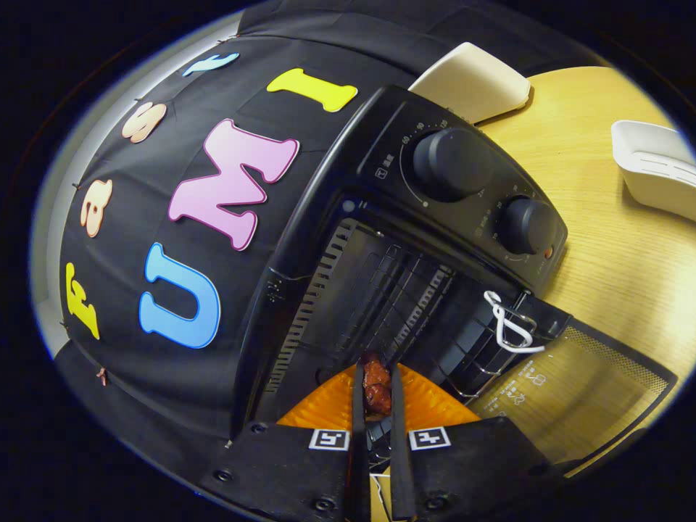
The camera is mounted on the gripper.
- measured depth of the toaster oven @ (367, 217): 0.096 metres
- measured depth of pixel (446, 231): 0.100 metres
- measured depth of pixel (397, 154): 0.088 metres
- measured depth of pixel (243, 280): 0.606 metres
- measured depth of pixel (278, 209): 0.600 metres
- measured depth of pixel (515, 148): 0.238 metres
